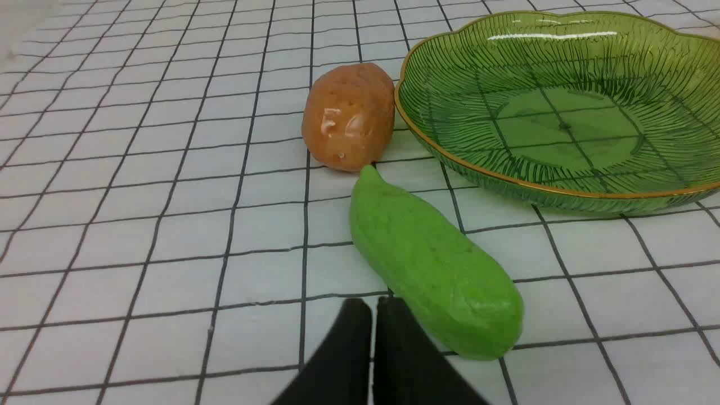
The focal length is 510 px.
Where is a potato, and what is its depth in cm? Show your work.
Pixel: (348, 115)
Edges: (304, 110), (394, 121)
Apparent span = √((394 - 304)² + (121 - 110)²) = 91 px
True span ≈ 6.1 cm
Depth = focal length · true span / apparent span = 510 · 6.1 / 91 = 34.2 cm
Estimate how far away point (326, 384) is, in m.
0.078
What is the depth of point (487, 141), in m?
0.375
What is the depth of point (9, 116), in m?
0.447
